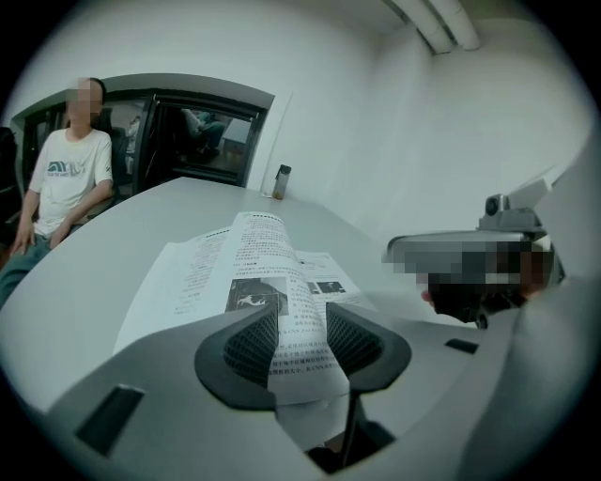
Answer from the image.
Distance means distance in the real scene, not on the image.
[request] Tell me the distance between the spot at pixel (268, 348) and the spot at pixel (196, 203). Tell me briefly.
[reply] Estimated: 48.3 cm.
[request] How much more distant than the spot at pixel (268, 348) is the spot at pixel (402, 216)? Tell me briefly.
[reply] The spot at pixel (402, 216) sits 61.8 cm further back.
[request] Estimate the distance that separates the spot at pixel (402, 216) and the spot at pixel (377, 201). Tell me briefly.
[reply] Close to 16.8 cm.
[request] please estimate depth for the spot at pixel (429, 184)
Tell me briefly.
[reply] Depth: 58.9 cm.
